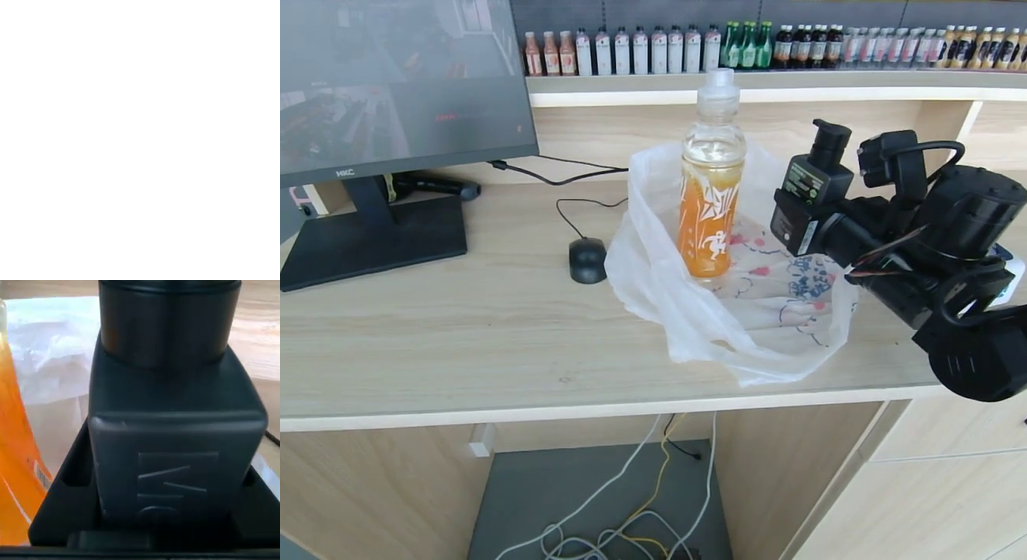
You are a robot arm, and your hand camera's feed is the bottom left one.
Relative to the camera, is the scanner seen at <171, 451> nearer than the bag seen at <54, 350>?

yes

Relative to the camera, is pixel <185, 479> nearer than pixel <63, 449>?

yes

Relative to the camera, is pixel <86, 480> nearer than pixel <236, 380>?

no

How far is pixel <247, 390> from me, looking through this camera? Measure in centimetres. A rough figure will do.

6

Camera distance of pixel <131, 480>? Measure in centimetres. A rough figure will do.

6

Please determine how far apart the scanner seen at <171, 451> and the bag seen at <54, 350> are. Measure in centimetres. A rough figure will do.

18

How far off is pixel <212, 505> from whoever took this picture? Measure in centimetres. A rough figure will do.

7

